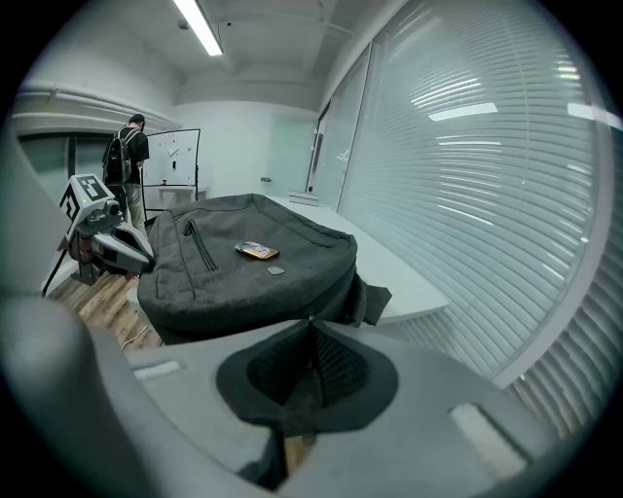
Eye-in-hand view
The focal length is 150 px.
| the spot at pixel (235, 177) ↔ the spot at pixel (401, 184) distance (inches) | 119 |
| the spot at pixel (263, 266) ↔ the spot at pixel (297, 195) distance (inches) | 38 |
| the spot at pixel (300, 304) ↔ the spot at pixel (374, 242) distance (inches) | 19 |
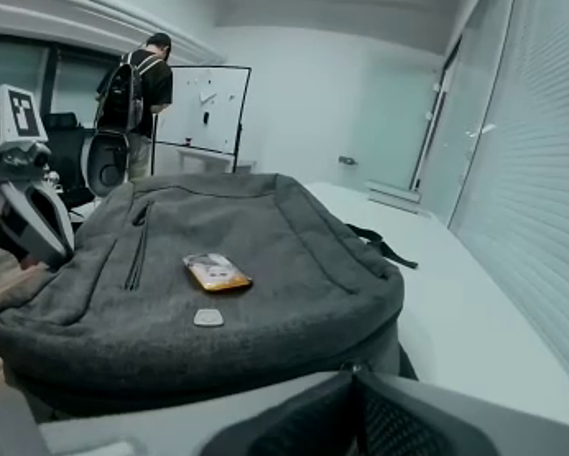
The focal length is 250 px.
| the spot at pixel (446, 176) ↔ the spot at pixel (555, 119) distance (inches) | 31 |
| the spot at pixel (336, 144) ↔ the spot at pixel (183, 144) distance (inches) | 72 |
| the spot at pixel (561, 270) ↔ the spot at pixel (308, 236) distance (inches) | 15 |
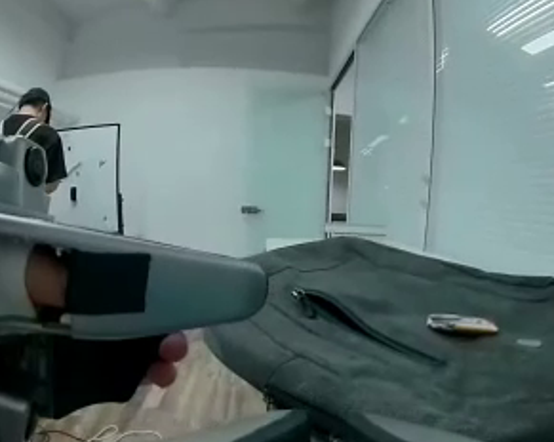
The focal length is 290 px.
| the spot at pixel (191, 124) ↔ the spot at pixel (351, 33) distance (inches) | 71 |
| the spot at pixel (271, 111) ↔ the spot at pixel (387, 35) distance (inches) | 66 |
| the spot at pixel (389, 109) ↔ the spot at pixel (347, 63) distance (inches) | 50 |
